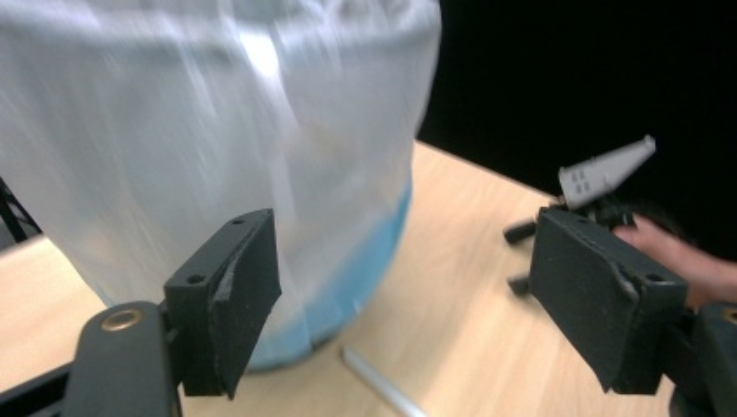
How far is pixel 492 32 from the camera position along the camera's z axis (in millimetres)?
1070

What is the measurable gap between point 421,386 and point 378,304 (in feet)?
0.298

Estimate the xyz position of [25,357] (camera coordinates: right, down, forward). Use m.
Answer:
(-0.284, 0.122, 0.310)

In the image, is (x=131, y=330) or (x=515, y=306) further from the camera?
(x=515, y=306)

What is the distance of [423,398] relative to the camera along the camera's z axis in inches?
12.40

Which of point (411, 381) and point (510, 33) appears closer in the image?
point (411, 381)

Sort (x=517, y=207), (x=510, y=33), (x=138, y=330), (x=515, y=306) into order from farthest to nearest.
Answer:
(x=510, y=33), (x=517, y=207), (x=515, y=306), (x=138, y=330)

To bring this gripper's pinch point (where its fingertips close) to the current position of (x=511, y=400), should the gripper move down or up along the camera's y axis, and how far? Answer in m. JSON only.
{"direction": "down", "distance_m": 0.156}

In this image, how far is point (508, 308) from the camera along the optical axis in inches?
15.72

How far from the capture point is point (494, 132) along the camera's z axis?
3.883ft

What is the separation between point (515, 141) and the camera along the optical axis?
1.155 meters

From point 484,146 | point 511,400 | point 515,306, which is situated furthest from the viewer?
point 484,146

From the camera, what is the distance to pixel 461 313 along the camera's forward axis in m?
0.388

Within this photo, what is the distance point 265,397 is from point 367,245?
0.571ft

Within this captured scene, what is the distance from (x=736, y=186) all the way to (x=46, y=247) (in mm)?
1335

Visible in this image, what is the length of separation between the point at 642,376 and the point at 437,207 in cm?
45.6

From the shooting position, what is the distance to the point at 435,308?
15.35 inches

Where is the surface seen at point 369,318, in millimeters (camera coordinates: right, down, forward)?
(1, 108, 371)

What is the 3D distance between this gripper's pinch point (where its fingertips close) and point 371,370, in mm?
254

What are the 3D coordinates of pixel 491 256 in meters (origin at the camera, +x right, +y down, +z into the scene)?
(0.149, 0.058, 0.460)

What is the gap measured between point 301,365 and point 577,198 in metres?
0.305

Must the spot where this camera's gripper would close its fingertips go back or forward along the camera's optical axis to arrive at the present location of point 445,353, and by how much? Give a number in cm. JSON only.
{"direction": "forward", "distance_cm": 23.7}

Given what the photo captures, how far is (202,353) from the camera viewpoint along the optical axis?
66 millimetres

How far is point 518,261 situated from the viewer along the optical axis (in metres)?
0.457

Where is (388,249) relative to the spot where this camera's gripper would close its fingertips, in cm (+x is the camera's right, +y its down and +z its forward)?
(0.3, 1.9, 12.9)

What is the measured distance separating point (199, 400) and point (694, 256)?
1.494 feet
